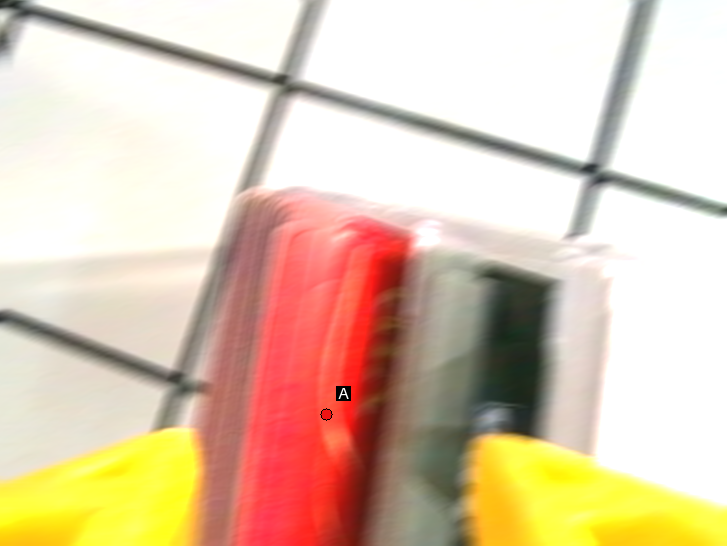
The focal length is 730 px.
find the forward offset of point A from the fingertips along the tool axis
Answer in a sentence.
In the pointing direction, the distance still to close between the jaws and point A is 4.9 centimeters.
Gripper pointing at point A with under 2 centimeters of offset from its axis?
no
